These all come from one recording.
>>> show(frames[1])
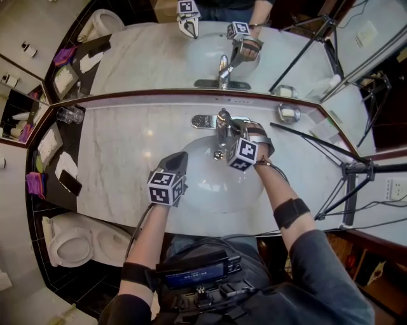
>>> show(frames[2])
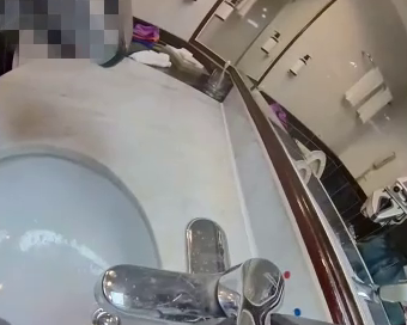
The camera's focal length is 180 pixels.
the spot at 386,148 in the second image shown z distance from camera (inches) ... 45.2
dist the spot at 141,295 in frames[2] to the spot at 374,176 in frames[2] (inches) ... 74.1
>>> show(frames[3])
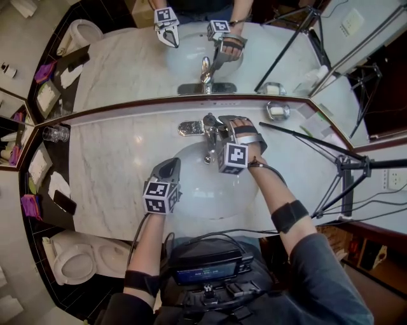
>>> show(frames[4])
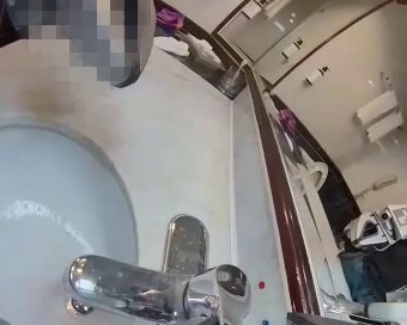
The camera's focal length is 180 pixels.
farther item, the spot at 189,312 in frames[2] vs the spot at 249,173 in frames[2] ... spot at 249,173 in frames[2]
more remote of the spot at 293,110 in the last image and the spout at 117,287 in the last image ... spot at 293,110 in the last image
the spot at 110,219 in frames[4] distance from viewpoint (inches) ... 8.8
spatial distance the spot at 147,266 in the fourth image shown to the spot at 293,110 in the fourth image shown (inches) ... 58.6
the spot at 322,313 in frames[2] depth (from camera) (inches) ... 4.7
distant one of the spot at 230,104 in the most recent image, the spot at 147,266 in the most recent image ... spot at 230,104 in the most recent image
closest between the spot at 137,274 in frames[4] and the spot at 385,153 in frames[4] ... spot at 137,274 in frames[4]
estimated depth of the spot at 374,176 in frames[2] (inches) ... 46.5
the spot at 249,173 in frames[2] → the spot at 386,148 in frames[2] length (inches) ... 66.7
